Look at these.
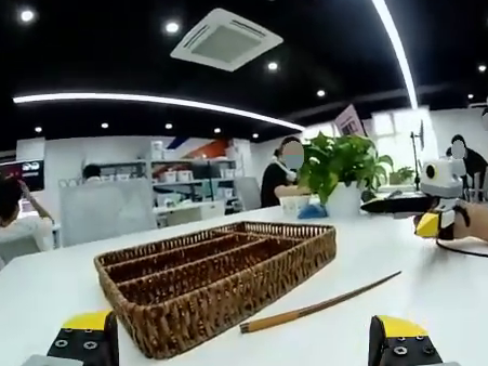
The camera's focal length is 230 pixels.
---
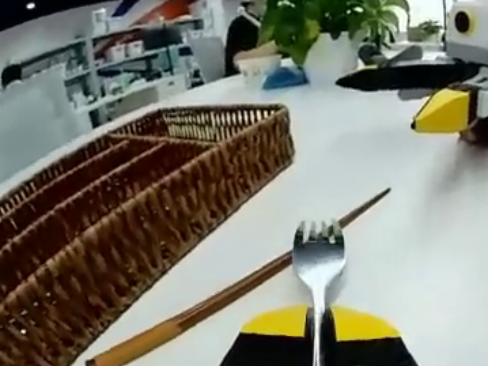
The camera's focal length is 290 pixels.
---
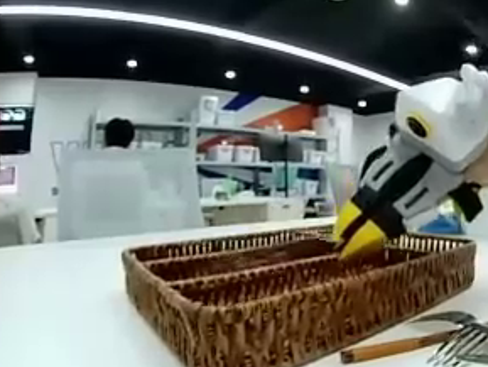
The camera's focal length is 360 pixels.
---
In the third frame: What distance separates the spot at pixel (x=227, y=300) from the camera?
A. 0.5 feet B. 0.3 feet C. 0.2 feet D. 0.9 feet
D.
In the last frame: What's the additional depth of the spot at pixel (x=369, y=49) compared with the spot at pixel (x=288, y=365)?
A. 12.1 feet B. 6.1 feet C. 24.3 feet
A.
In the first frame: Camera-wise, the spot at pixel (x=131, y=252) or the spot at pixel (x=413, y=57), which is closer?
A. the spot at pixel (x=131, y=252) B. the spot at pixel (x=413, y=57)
A.
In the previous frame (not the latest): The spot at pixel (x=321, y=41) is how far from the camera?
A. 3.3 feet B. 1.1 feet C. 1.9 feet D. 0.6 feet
C.
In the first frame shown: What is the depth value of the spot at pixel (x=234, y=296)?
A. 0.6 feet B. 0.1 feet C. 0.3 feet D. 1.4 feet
A.
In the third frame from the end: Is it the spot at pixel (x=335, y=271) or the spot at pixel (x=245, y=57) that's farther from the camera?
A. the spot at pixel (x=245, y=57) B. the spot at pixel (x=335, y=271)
A.
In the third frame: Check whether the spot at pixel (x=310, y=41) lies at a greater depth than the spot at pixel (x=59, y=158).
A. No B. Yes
B.
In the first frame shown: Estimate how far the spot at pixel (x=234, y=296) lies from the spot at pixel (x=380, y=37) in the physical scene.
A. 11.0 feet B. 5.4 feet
A.
